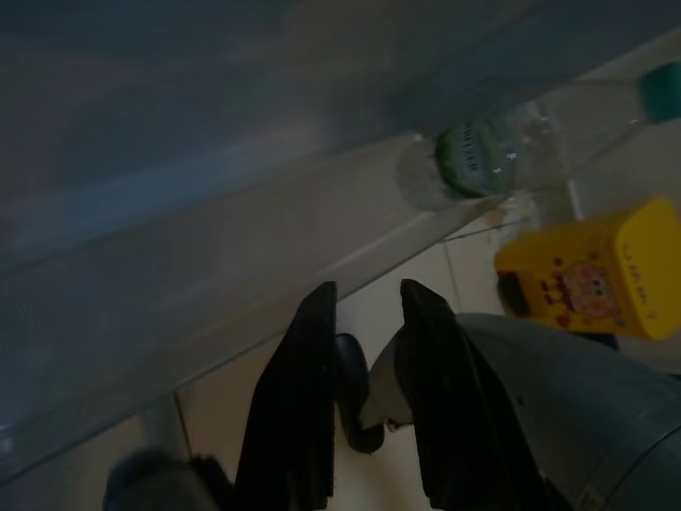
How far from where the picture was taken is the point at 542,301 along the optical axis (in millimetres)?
925

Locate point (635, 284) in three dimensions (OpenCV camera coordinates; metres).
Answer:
(0.538, 0.058, 0.797)

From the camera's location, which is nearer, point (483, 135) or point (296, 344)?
point (296, 344)

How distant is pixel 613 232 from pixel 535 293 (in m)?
0.202

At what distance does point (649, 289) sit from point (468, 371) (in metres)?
0.916

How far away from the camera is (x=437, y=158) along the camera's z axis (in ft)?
1.078

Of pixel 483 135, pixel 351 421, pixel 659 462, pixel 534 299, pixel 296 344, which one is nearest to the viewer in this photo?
pixel 296 344

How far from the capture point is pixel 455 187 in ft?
1.063

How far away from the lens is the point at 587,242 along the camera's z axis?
0.829 meters

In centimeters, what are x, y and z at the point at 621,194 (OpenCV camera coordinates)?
(60.0, -12.8, 93.4)

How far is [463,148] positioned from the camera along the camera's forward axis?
1.015 feet

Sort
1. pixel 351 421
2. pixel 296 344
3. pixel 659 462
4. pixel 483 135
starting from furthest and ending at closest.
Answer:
pixel 351 421, pixel 483 135, pixel 659 462, pixel 296 344

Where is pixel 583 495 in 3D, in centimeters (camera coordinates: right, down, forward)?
(11.8, 12.0, 21.3)

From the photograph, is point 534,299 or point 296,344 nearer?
point 296,344

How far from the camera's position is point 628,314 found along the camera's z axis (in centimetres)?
81.2

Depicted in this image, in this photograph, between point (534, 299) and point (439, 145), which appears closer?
point (439, 145)

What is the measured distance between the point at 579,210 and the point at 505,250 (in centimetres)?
20.6

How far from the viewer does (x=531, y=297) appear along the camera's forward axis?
0.944m

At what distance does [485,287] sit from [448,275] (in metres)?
0.115

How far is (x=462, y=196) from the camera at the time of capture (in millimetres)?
328

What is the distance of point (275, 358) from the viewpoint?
8.5 centimetres

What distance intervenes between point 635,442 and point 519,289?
80.5cm

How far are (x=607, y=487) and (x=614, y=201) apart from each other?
2.983 ft
